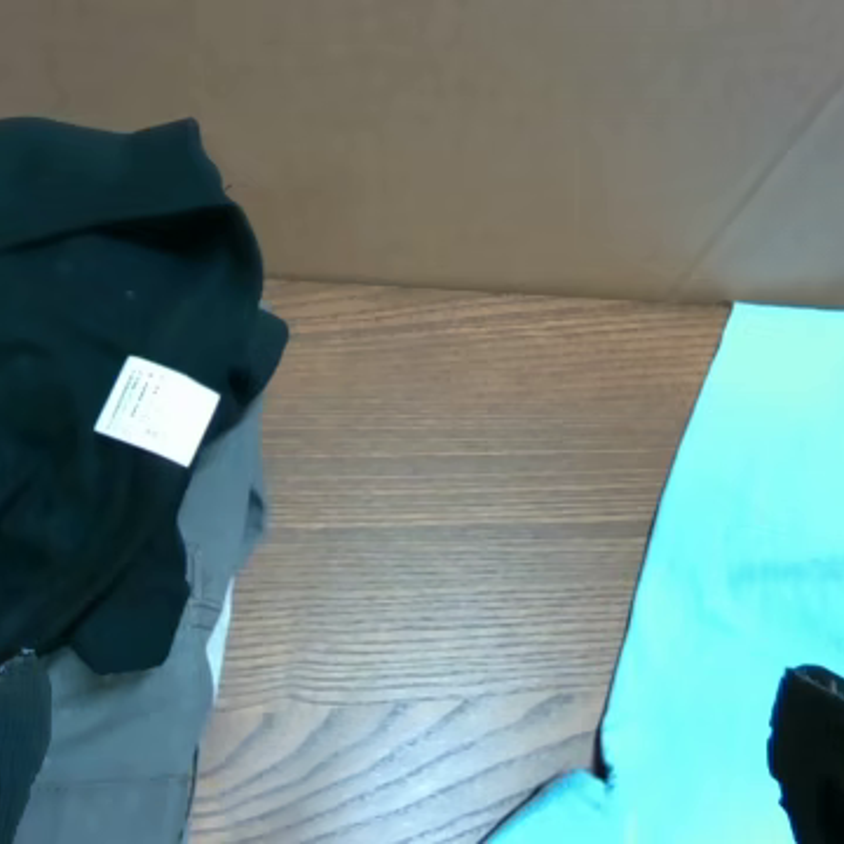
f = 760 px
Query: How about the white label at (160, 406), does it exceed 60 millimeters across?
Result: no
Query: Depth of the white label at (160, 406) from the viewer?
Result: Approximately 23.5 centimeters.
